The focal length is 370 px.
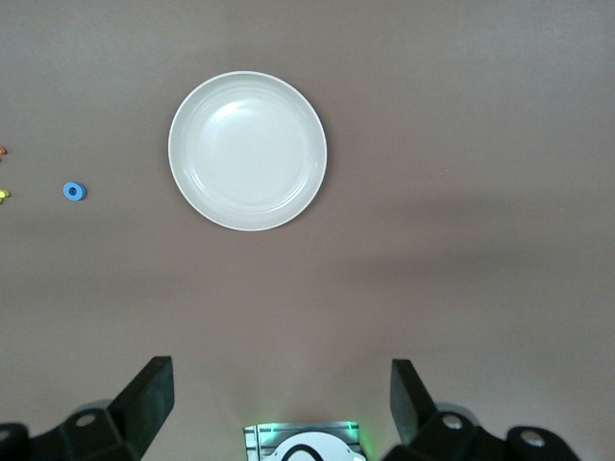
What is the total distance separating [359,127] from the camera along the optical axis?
1.597ft

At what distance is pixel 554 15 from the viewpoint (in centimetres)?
45.2

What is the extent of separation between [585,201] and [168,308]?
627 millimetres

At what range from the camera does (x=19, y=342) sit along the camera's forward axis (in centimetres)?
57.0

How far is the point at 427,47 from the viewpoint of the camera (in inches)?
18.09

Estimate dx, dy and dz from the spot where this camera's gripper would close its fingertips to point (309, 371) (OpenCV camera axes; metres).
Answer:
(0.011, 0.165, 0.435)

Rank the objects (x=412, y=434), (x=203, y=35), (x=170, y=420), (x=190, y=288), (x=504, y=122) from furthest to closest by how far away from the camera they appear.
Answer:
(x=170, y=420) → (x=190, y=288) → (x=504, y=122) → (x=203, y=35) → (x=412, y=434)

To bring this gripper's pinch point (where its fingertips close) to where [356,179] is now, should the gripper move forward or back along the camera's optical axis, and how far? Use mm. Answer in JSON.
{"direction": "forward", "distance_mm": 343}

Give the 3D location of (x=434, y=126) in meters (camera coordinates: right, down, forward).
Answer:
(0.164, -0.139, 0.488)

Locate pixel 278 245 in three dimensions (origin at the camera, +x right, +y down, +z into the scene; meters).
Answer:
(-0.045, 0.019, 0.533)

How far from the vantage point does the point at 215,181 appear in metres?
0.497

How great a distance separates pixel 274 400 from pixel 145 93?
0.500m

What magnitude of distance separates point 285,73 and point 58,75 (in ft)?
0.930

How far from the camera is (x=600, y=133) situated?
496 mm

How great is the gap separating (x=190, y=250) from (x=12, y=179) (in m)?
0.252

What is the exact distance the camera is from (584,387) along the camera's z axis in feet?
2.031

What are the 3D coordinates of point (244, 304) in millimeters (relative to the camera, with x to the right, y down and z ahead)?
(-98, 110, 560)

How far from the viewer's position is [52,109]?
47.0 centimetres

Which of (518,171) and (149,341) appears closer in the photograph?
(518,171)

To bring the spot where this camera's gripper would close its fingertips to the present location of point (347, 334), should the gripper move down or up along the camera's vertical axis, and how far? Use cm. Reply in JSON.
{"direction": "down", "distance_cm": 10.1}

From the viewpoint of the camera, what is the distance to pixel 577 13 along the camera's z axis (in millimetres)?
452

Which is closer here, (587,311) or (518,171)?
(518,171)

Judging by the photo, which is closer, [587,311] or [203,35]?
[203,35]

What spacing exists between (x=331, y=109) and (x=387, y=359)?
39.4 centimetres

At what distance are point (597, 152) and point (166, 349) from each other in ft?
2.256

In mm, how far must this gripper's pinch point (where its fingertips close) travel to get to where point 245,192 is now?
365

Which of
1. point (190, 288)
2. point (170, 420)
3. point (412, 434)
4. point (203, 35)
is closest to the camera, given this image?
point (412, 434)
